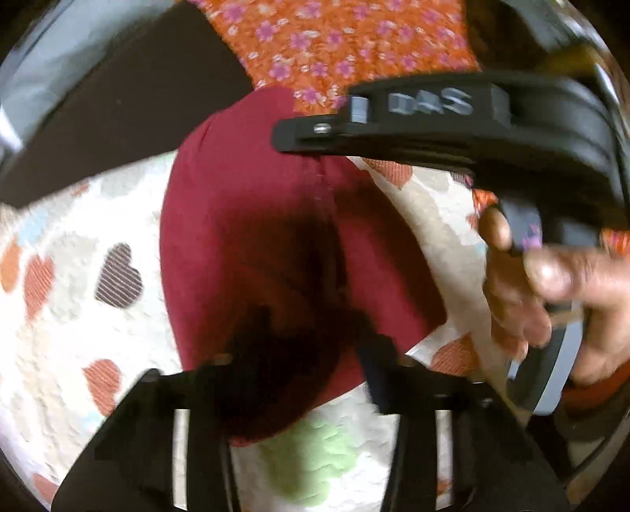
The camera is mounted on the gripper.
Q1. how far away is the point at x=490, y=339 from the camera in this shot
Tell me briefly.
A1. Somewhere near 9.1 in.

Q2. depth from camera for the point at x=446, y=399
Tell me briefly.
A2. 2.6 in from the camera.

Q3. Estimate depth: the point at x=413, y=344. Tell me briefly.
A3. Approximately 8.0 in.

Q4. So how far away from us is the point at x=215, y=72 in this picture? Tell me briefly.
A4. Close to 10.0 in.

